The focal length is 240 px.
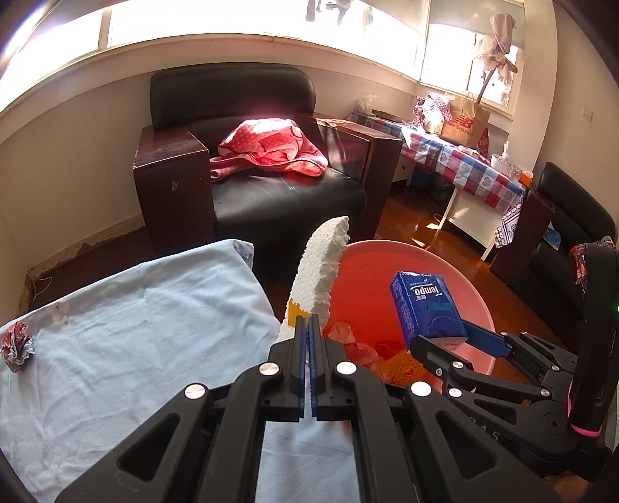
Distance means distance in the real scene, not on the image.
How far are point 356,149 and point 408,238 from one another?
2.169 feet

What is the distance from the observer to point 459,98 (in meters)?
1.086

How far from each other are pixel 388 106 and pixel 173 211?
1.900m

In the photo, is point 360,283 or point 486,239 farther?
point 486,239

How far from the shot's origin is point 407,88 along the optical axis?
1.530 meters

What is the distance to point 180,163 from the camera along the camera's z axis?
0.426 m

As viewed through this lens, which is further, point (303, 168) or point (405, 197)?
point (405, 197)

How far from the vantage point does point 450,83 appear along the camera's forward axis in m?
1.337

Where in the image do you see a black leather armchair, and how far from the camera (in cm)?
[271,194], 68.5 cm

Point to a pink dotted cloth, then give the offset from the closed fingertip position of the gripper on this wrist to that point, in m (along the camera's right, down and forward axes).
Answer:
(271, 149), offset (-0.134, -0.451, 0.671)

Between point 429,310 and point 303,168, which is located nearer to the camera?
point 429,310

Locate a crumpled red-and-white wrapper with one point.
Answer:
(17, 346)

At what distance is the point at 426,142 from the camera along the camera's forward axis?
3.806ft

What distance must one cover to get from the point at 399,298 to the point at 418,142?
139.0cm

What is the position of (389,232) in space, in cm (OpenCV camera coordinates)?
(45.0, -16.8, 125.3)

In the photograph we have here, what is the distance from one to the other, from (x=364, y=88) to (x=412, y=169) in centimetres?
76.1

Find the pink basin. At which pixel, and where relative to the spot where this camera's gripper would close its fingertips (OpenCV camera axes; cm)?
(457, 279), offset (19.4, -1.4, 13.7)

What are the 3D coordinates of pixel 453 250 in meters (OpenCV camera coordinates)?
(0.850, -0.070, 1.203)

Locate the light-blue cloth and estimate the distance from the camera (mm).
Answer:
[135,329], 203 mm

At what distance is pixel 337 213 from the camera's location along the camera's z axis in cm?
77.6

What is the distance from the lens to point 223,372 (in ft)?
0.623

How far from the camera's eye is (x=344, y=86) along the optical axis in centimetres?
127.2

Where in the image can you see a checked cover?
(464, 163)
